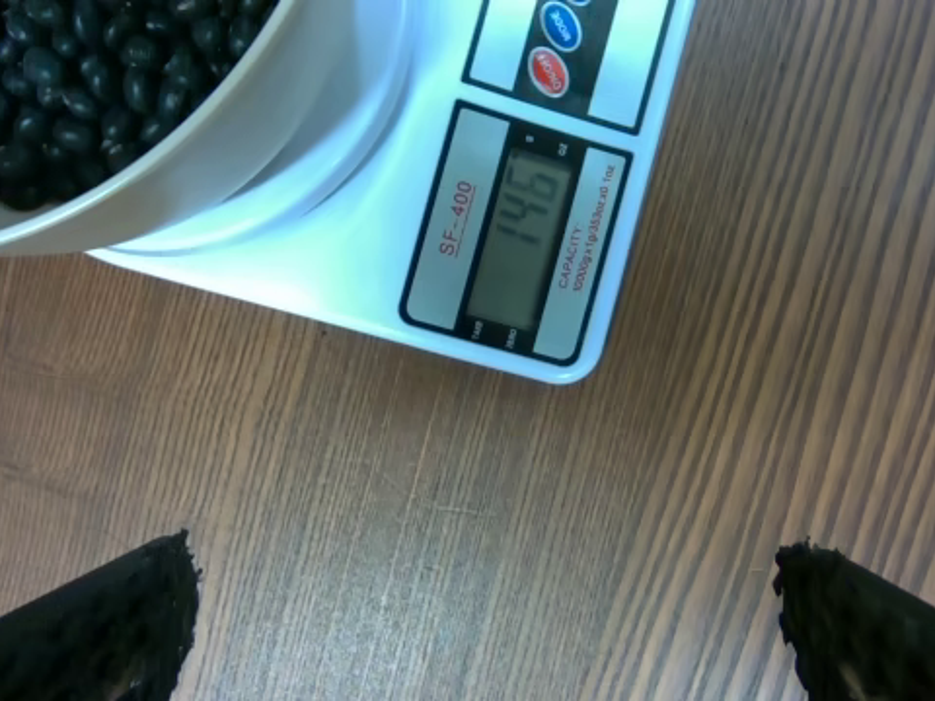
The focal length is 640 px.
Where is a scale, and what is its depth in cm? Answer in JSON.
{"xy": [431, 226], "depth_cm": 18.6}
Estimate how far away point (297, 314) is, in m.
0.189
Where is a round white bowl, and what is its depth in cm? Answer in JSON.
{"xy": [211, 156], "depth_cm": 11.5}
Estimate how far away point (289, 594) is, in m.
0.208
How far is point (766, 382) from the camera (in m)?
0.205
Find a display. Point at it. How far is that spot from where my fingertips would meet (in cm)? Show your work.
Where the fingertips would meet: pixel (498, 576), depth ≈ 9.5 cm
Display: pixel (523, 232), depth ≈ 18.8 cm
Forward = object depth − fingertip depth = 18.8 − 9.5 = 9.3 cm
Right of the fingertips ≈ 0.6 cm
Down from the fingertips ≈ -6.9 cm
Total distance = √(forward² + right² + down²) = √(9.3² + 0.6² + (-6.9)²) = 11.6 cm
